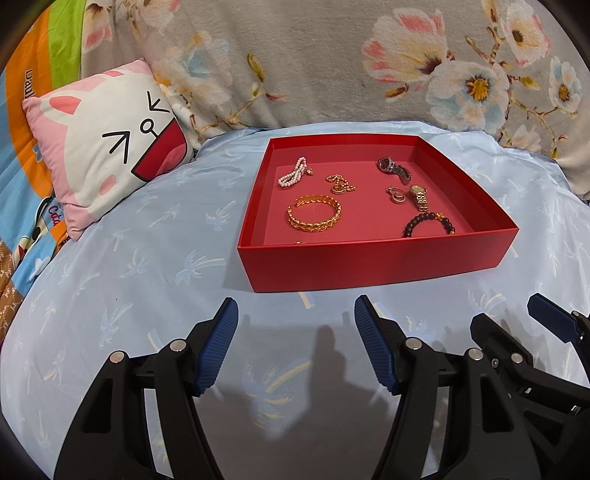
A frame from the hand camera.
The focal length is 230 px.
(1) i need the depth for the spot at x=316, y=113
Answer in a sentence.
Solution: From the lens, the spot at x=316, y=113 is about 44.0 cm away.
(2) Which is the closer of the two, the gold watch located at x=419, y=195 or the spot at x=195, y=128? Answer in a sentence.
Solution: The gold watch located at x=419, y=195 and the spot at x=195, y=128 differ in depth, and the closer of them is the gold watch located at x=419, y=195.
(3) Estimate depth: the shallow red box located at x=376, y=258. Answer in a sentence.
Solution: From the viewpoint of this photo, the shallow red box located at x=376, y=258 is 14.7 cm away.
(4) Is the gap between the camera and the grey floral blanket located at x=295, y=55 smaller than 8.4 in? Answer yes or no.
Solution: No
